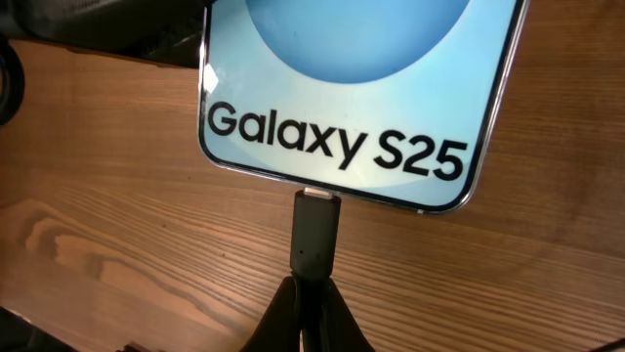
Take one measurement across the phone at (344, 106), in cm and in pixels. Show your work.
Physical span: about 6.7 cm
Opposite edges: (199, 106), (498, 106)
Span in the image = 498 - 199 = 299 px
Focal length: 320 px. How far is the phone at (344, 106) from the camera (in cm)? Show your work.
Depth = focal length * physical span / span in the image = 320 * 6.7 / 299 = 7.2 cm
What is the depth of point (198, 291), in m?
0.406
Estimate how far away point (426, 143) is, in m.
0.068
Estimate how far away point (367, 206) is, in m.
0.307
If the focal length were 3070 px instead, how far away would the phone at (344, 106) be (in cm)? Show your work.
Depth = focal length * physical span / span in the image = 3070 * 6.7 / 299 = 68.8 cm
